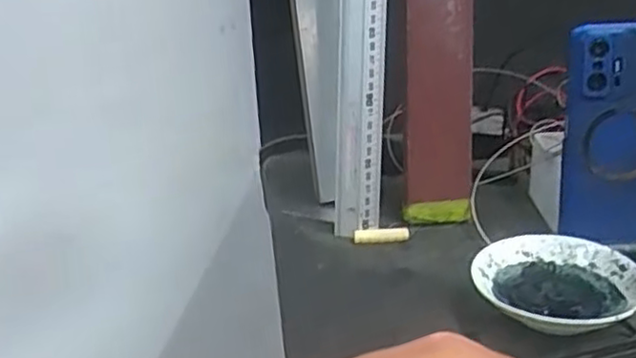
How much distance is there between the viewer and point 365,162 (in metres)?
0.551

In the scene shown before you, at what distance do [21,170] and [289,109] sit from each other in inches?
13.41

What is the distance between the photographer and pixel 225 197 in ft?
2.721

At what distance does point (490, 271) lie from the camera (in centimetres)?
47.5

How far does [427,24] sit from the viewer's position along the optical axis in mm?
551

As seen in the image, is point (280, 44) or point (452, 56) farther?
point (280, 44)

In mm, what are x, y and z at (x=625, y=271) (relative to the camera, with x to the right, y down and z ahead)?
(201, 61, 458)

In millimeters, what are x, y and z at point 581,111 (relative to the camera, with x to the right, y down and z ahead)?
(187, -48, 501)

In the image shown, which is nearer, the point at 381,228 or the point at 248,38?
the point at 381,228

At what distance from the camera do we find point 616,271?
18.22 inches

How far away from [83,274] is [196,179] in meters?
0.216

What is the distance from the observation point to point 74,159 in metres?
0.816

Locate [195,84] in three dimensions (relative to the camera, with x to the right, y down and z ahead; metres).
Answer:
(-0.133, -0.102, 0.753)

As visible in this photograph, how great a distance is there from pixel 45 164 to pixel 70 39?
6.68 inches

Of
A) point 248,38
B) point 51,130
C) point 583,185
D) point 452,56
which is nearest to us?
point 583,185

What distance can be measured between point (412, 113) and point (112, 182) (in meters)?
0.421

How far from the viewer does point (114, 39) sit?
2.377 ft

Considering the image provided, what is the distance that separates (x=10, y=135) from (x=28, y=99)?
2.23 inches

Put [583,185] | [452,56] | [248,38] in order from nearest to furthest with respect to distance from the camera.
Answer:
[583,185]
[452,56]
[248,38]

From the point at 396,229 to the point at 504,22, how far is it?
0.267 metres

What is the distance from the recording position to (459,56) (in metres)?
0.565

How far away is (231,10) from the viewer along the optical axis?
0.678 metres
